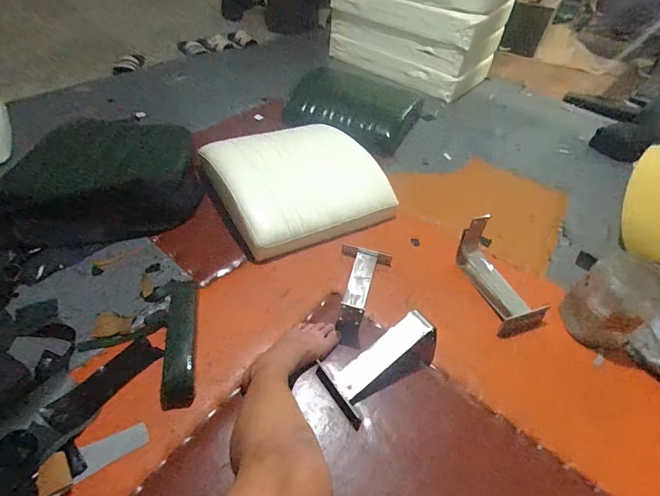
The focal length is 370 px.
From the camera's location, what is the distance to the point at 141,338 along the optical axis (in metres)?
0.83

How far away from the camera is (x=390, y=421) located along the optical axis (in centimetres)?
76.3

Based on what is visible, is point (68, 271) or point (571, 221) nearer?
point (68, 271)

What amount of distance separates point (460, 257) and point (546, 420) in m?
0.45

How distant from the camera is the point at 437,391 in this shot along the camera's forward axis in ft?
2.68

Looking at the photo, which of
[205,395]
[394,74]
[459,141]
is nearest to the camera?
[205,395]

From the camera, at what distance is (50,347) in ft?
2.54

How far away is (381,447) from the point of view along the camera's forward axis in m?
0.73

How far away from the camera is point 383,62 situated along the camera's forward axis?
2.19 m

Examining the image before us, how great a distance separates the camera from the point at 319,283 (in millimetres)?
996

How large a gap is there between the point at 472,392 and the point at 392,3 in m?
1.96

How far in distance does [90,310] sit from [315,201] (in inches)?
25.39

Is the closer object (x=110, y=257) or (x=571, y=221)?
(x=110, y=257)

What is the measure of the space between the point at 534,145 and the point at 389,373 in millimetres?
1656

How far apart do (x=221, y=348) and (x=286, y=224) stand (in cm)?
37.9

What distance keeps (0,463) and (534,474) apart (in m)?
0.94

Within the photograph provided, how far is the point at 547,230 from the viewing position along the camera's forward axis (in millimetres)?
1134

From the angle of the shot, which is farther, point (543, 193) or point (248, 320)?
point (543, 193)

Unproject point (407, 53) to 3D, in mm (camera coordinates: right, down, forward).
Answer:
(426, -1070, 2055)

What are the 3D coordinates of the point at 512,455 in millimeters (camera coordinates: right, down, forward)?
(361, 412, 740)

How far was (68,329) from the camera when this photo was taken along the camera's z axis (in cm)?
88.6

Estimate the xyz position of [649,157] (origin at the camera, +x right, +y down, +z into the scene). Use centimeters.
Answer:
(98.2, -27.7, 114.5)

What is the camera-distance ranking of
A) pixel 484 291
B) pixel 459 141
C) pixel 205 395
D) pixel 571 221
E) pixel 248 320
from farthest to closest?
pixel 459 141, pixel 571 221, pixel 484 291, pixel 248 320, pixel 205 395
